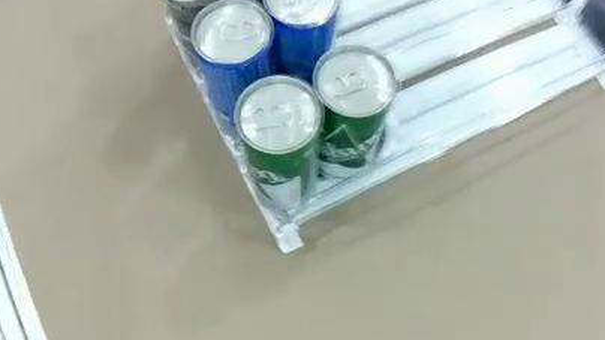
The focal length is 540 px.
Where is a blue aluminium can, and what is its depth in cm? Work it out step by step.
Position in the image: (232, 32)
Edges: (201, 67), (270, 46)
Apparent span = √((270 − 201)² + (67 − 46)²) = 72 px
True span ≈ 4.6 cm
Depth = focal length × true span / apparent span = 540 × 4.6 / 72 = 34.5 cm
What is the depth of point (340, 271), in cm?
44.0
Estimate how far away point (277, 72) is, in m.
0.387
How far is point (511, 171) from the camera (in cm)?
45.6
